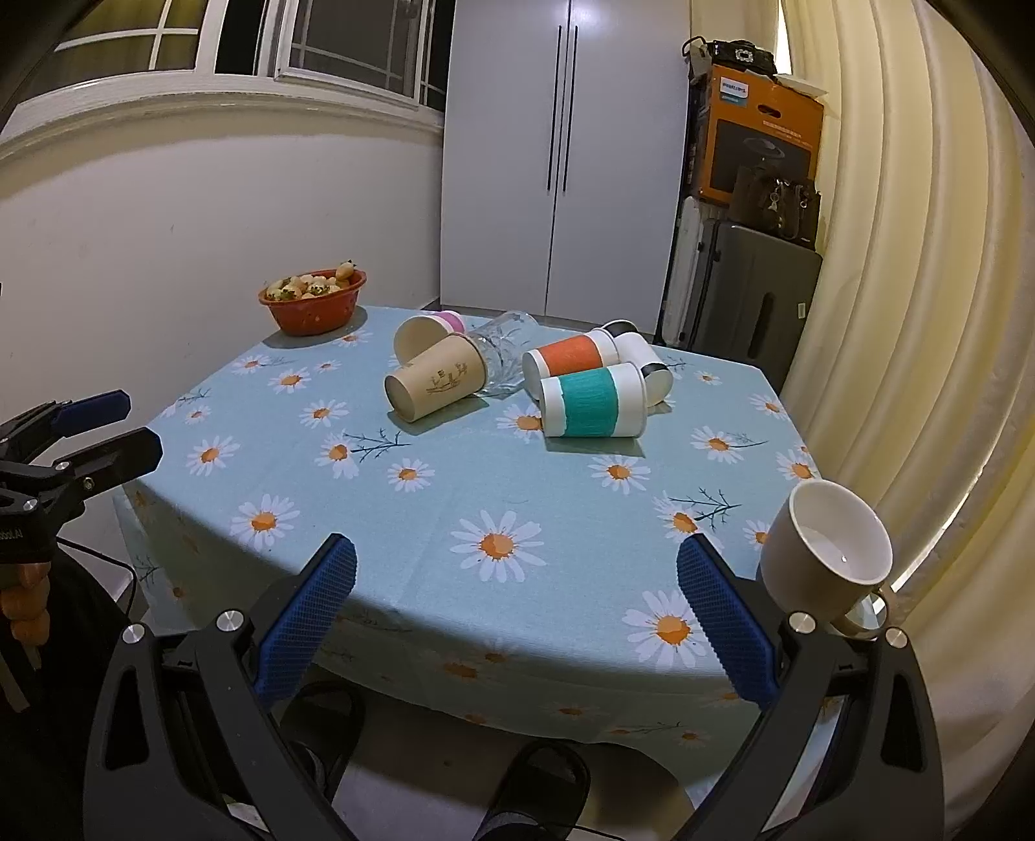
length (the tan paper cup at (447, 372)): 3.9 inches.
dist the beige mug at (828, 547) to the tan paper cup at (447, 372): 14.8 inches.
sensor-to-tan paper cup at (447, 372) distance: 14.8 inches.
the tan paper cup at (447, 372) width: 2.3 inches.
